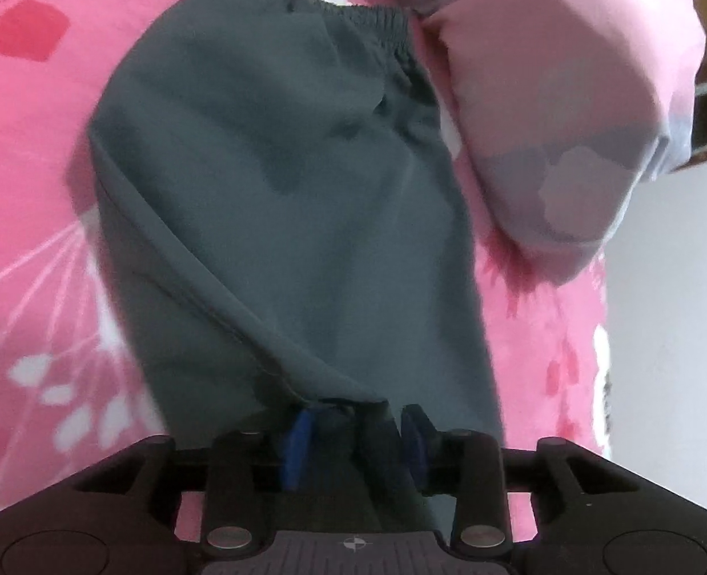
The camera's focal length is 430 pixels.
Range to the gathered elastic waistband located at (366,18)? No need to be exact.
9 inches
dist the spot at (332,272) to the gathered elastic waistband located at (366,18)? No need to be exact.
7 inches
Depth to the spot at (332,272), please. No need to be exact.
8 inches
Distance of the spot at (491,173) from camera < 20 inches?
yes
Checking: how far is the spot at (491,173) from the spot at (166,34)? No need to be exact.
12 inches
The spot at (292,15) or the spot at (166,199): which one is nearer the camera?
the spot at (166,199)
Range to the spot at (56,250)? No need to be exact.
5 inches
